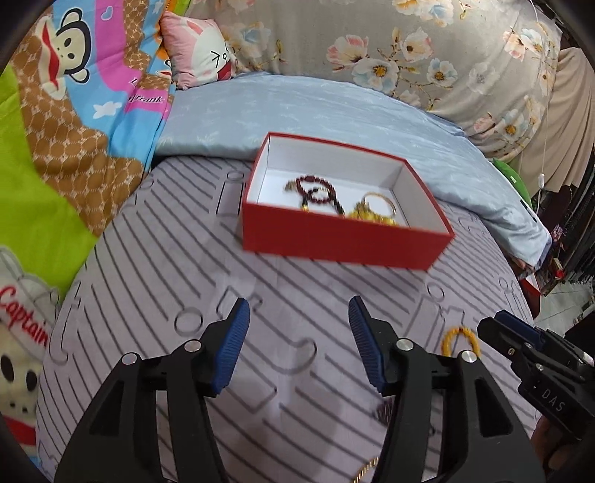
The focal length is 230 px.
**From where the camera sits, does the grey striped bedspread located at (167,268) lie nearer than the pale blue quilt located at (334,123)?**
Yes

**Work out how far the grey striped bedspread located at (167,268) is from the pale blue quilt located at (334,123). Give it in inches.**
18.5in

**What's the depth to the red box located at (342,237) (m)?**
0.215m

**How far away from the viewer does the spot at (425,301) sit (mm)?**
223mm

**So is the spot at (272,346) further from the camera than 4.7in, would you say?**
Yes

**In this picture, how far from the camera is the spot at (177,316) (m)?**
0.172m

